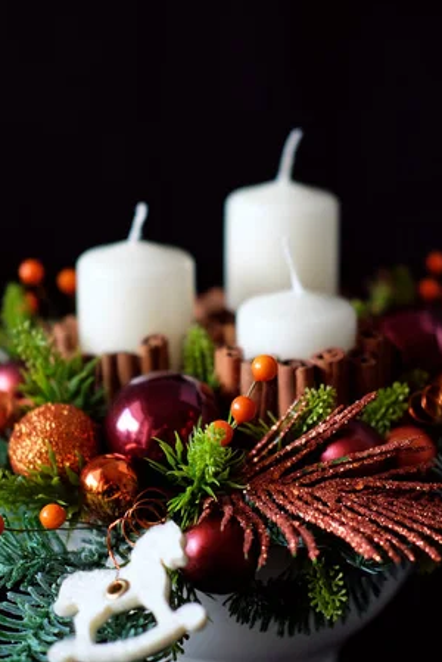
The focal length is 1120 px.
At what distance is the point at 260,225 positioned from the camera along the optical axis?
3.07ft

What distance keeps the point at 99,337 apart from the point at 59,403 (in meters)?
0.12

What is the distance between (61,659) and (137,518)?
111 mm

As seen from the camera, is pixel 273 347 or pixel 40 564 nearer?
pixel 40 564

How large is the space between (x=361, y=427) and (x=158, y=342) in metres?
0.19

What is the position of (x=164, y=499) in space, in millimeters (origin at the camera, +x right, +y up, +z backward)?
(-35, -105, -693)

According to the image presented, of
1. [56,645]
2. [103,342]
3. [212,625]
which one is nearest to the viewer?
[56,645]

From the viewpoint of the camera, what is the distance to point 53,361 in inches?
32.2

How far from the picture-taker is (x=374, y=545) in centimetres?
67

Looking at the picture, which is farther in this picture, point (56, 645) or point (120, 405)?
point (120, 405)

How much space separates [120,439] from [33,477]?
0.20 feet

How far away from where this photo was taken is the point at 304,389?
0.74m

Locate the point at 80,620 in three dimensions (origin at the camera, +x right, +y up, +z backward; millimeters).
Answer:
(-75, -155, -595)

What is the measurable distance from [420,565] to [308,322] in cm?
20

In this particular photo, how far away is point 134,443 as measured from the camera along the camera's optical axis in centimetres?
70

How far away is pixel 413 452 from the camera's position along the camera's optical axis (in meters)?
0.71

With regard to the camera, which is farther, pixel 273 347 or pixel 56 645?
pixel 273 347

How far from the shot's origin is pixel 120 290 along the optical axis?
846mm

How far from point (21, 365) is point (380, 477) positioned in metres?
0.31

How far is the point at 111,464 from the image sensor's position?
0.68 m

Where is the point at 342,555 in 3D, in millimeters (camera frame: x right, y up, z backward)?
(72, -134, -662)

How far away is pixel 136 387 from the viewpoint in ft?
2.36

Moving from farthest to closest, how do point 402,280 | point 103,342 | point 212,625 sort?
point 402,280, point 103,342, point 212,625
